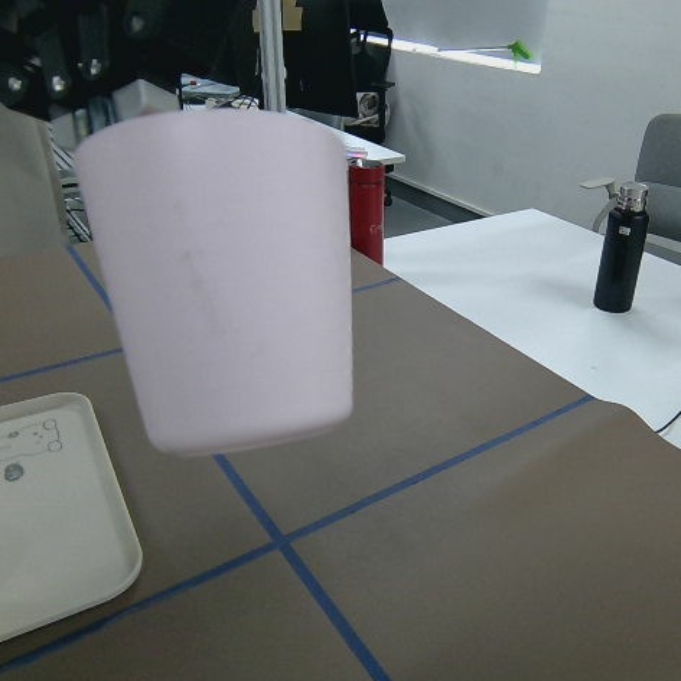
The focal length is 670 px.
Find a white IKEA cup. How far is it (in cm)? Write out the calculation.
Location: (218, 208)
Edge pixels: (203, 112), (253, 445)
Size in the image = sqrt((253 - 203)^2 + (445 - 112)^2) = 337 px
Physical size: about 11.9 cm
Depth = focal length * physical size / size in the image = 670 * 11.9 / 337 = 23.7 cm
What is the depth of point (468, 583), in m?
0.539
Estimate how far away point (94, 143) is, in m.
0.231
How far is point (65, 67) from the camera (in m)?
0.275
